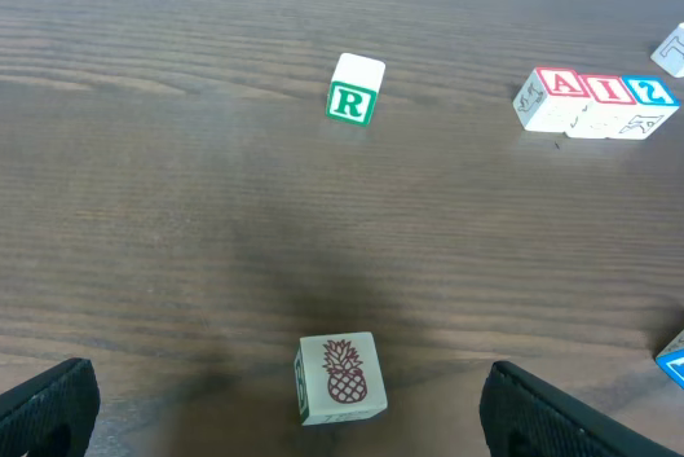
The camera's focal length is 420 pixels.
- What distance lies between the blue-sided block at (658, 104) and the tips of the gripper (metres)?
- ~0.319 m
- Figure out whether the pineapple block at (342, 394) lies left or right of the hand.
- right
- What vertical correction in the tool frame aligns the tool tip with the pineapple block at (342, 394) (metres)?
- down by 0.050 m
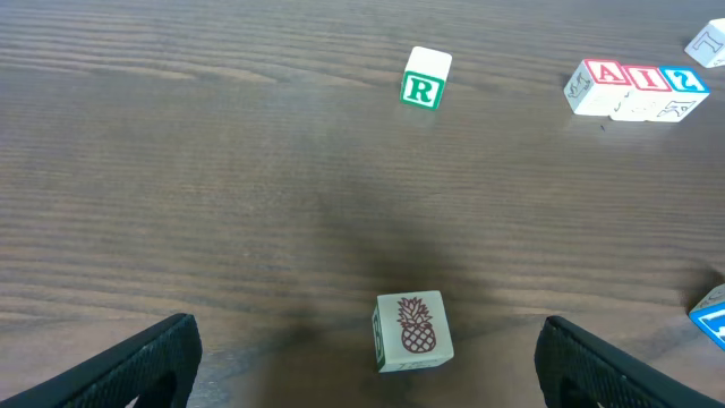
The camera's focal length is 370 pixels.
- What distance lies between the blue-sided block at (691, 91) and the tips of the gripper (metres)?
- ~0.319 m
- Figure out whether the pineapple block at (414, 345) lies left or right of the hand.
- right
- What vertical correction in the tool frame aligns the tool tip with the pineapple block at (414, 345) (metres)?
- down by 0.050 m
